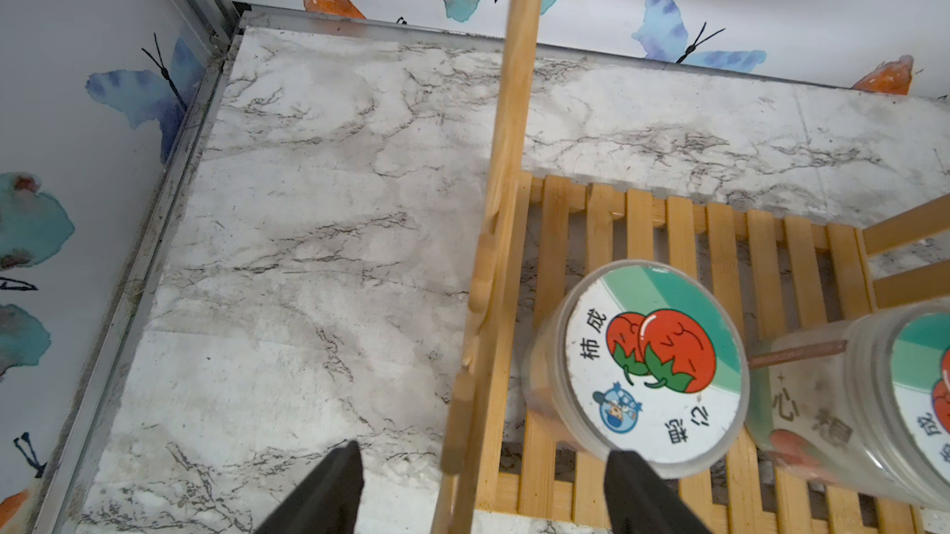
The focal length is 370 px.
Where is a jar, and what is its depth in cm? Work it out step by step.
Position in the image: (635, 378)
Opposite edges: (602, 459), (688, 277)
Size in the image = √((688 - 602)² + (459 - 277)²) = 201 px
True size ≈ 8.1 cm
Distance from the camera = focal length × true size / size in the image = 370 × 8.1 / 201 = 14.9 cm
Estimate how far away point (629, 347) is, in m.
0.15
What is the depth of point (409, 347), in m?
0.25
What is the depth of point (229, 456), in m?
0.22
